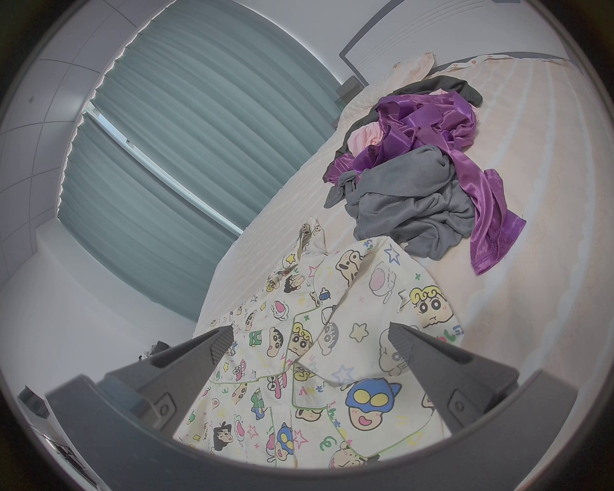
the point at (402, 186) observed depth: 0.152 meters
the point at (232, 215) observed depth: 1.519 meters
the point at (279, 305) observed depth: 0.311 meters
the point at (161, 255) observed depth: 1.478 meters
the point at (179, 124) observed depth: 1.018 meters
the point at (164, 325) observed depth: 1.571 meters
